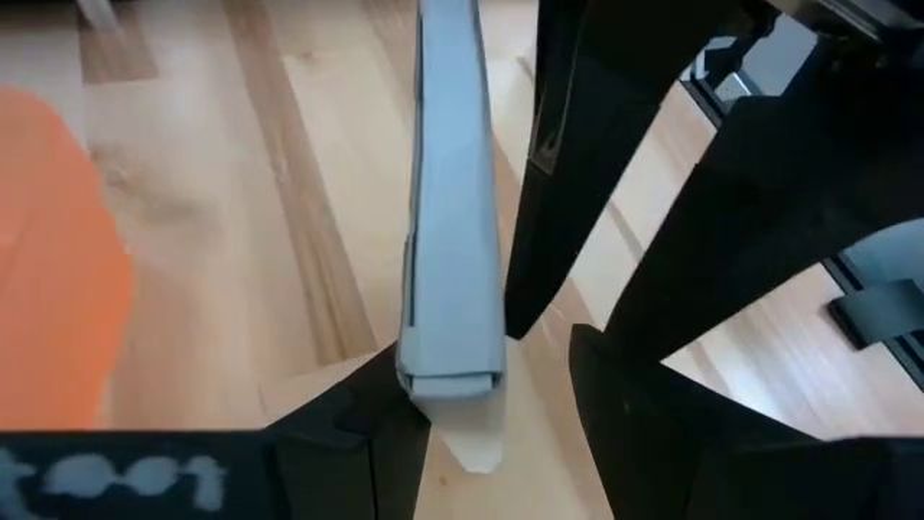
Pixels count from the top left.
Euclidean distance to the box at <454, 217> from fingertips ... 5 cm.
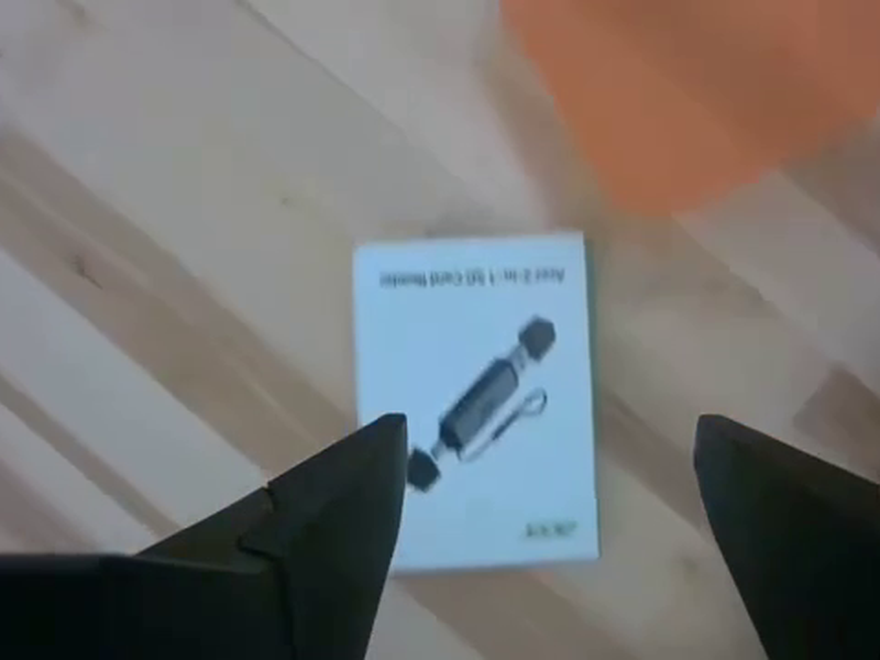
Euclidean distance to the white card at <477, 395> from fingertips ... 11 cm.
